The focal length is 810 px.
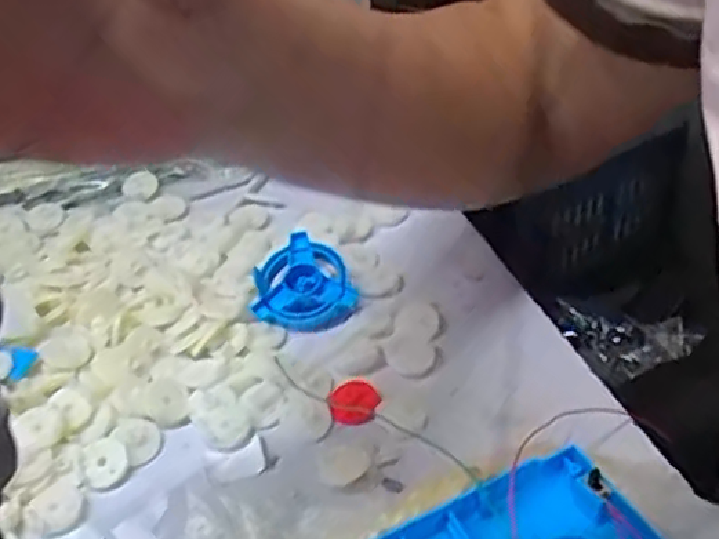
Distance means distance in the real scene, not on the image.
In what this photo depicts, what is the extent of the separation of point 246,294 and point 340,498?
142 mm

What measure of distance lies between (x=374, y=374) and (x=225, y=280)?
11.5cm

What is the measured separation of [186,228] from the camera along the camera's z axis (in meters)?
0.492

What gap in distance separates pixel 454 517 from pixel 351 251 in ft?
0.670

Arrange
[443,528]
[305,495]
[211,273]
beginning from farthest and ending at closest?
[211,273]
[305,495]
[443,528]

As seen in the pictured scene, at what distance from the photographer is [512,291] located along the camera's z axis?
0.426m

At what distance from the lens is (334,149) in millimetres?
305

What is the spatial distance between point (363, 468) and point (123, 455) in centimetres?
10.9

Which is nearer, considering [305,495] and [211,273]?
[305,495]

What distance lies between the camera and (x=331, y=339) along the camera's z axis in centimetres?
41.2

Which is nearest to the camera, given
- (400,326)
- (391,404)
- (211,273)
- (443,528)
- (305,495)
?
(443,528)

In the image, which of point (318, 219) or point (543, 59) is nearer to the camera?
point (543, 59)

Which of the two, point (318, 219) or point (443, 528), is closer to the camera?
point (443, 528)

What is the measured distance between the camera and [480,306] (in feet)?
1.387

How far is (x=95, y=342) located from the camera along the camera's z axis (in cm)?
40.9

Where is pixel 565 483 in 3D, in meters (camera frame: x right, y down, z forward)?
(0.074, 0.077, 0.292)

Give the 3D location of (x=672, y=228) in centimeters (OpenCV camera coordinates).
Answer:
(41.6, -5.5, 107.7)

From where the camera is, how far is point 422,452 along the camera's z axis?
1.148 feet

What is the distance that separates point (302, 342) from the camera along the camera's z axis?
41.5 cm

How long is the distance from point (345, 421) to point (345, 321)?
6.7 centimetres

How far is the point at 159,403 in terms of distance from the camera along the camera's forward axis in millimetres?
383

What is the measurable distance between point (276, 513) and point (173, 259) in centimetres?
19.2

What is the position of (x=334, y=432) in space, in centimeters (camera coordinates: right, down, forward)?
(-1.1, 7.4, 36.7)
